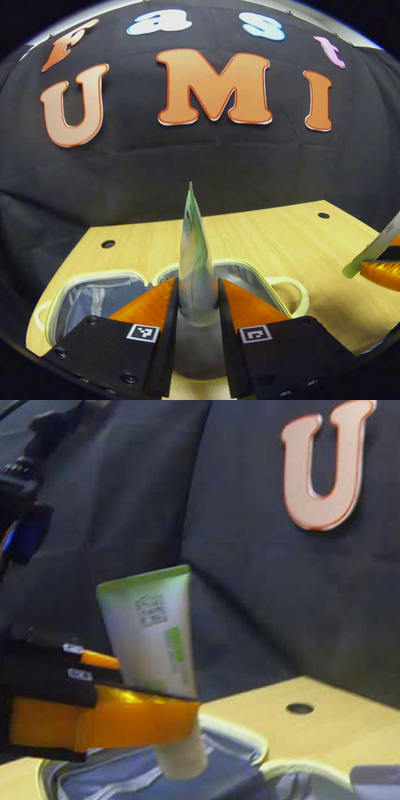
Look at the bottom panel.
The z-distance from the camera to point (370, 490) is 25.6 inches.
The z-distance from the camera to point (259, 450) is 36.3 inches.
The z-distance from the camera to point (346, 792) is 14.1 inches.
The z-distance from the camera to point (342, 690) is 29.6 inches.
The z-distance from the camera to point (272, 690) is 31.6 inches.
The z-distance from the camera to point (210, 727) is 21.4 inches.
